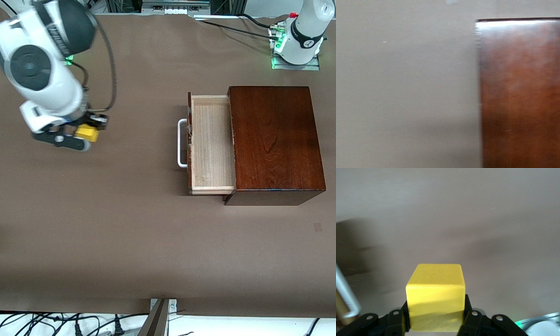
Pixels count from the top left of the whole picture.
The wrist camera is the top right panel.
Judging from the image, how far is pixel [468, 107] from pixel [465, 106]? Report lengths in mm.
8 millimetres
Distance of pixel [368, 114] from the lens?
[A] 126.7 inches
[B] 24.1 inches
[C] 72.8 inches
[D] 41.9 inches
B
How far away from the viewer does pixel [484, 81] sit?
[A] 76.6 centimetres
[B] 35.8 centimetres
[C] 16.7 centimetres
B
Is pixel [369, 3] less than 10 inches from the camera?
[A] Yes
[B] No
B
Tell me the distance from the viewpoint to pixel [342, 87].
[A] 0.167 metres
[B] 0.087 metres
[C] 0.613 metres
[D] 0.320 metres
C
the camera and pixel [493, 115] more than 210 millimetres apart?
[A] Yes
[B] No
A
